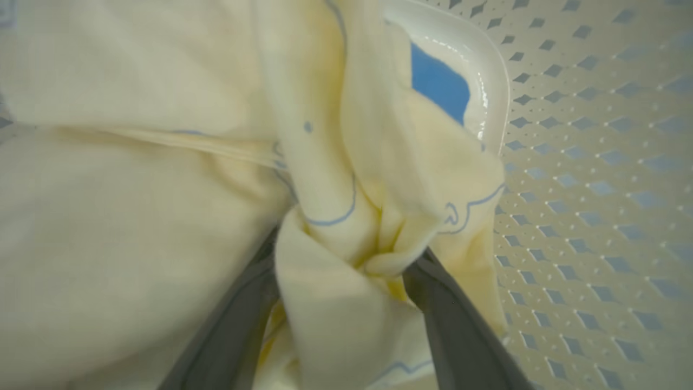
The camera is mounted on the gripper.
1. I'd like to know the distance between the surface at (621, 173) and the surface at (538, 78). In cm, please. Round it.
5 cm
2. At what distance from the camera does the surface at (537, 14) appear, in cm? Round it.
10 cm
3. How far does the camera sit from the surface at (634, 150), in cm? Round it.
9 cm
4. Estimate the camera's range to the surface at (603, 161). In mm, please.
98 mm
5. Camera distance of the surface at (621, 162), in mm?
92 mm
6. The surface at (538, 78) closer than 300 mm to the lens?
Yes
